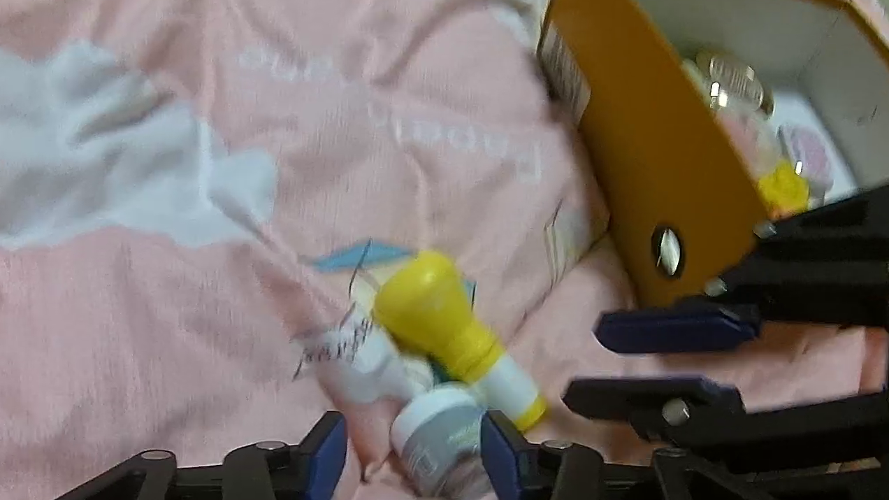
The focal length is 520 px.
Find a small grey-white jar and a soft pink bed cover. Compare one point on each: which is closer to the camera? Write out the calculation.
Small grey-white jar: at (443, 449), depth ≈ 18.6 cm
Soft pink bed cover: at (132, 288), depth ≈ 13.2 cm
Comparison: 13.2 < 18.6
Answer: soft pink bed cover
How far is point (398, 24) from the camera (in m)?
0.269
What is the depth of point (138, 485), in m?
0.083
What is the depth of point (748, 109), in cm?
27.2
